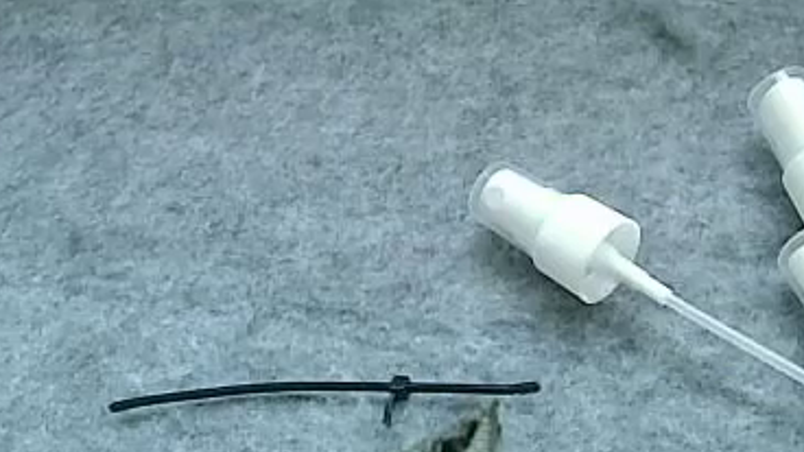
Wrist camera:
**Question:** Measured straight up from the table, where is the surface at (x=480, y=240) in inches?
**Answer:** roughly 0.0 inches

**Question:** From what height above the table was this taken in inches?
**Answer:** roughly 8.4 inches

